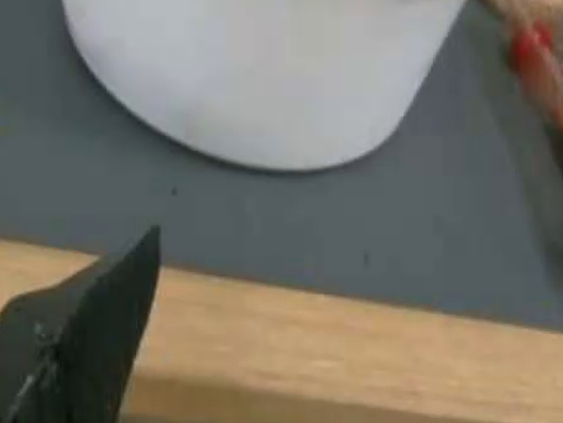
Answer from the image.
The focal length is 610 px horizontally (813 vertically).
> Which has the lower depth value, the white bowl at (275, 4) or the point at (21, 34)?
the white bowl at (275, 4)
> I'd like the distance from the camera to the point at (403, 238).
286 millimeters
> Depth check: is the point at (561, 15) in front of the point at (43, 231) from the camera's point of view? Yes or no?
no
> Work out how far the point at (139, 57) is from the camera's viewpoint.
261 millimeters
